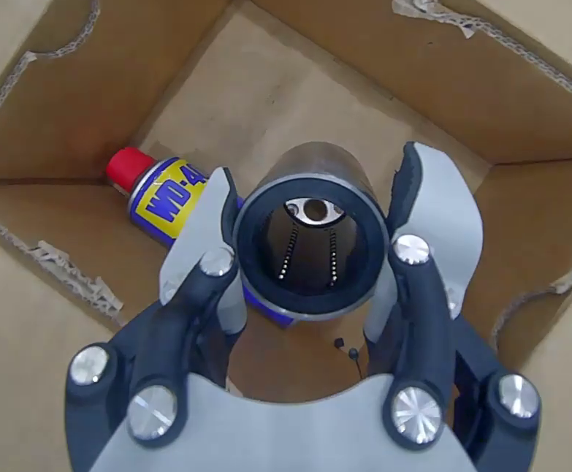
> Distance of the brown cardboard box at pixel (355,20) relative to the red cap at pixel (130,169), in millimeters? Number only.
203
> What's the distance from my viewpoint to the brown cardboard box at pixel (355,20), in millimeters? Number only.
214
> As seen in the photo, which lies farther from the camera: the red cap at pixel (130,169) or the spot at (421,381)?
red cap at pixel (130,169)
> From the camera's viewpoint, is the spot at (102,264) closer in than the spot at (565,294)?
No.
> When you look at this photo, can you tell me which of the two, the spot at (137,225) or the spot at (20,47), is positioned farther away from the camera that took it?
spot at (137,225)
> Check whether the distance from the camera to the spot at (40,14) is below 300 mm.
Yes.
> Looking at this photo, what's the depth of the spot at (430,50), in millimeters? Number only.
193
